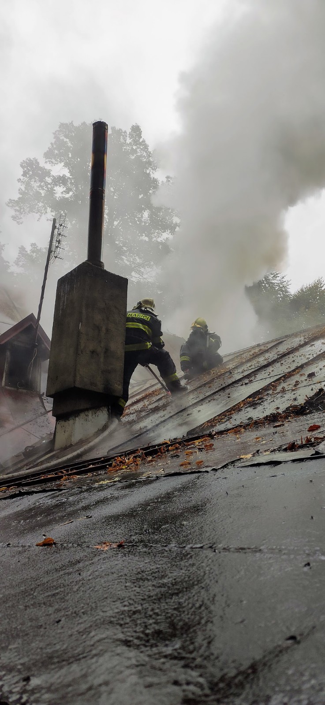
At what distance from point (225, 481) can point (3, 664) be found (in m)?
1.24

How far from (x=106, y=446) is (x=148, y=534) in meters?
3.70

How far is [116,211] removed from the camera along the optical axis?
2727cm

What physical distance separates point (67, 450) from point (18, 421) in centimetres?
489

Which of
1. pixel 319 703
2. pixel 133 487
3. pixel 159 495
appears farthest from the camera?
pixel 133 487

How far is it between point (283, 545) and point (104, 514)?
40.1 inches

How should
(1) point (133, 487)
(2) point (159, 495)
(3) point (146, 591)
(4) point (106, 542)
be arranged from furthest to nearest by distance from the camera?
(1) point (133, 487), (2) point (159, 495), (4) point (106, 542), (3) point (146, 591)

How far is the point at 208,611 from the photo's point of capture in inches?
33.8

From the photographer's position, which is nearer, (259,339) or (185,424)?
(185,424)

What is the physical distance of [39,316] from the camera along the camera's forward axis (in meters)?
11.2

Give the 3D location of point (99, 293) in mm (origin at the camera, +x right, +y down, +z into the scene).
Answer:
(-813, -764, 5812)

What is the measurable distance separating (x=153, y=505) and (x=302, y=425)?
1603 mm

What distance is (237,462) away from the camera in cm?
232

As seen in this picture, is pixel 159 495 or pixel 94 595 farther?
pixel 159 495

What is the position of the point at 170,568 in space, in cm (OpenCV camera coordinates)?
(2, 54, 111)

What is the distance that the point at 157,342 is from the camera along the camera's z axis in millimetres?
7246

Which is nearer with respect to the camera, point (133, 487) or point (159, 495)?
point (159, 495)

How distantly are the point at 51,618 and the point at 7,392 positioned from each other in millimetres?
9778

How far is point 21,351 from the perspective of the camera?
1128cm

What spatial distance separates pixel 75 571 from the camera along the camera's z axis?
1270 mm

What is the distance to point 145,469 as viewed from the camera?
9.70 feet

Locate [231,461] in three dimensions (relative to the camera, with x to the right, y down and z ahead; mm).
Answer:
(367, 579, 2375)

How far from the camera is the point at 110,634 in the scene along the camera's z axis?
85cm
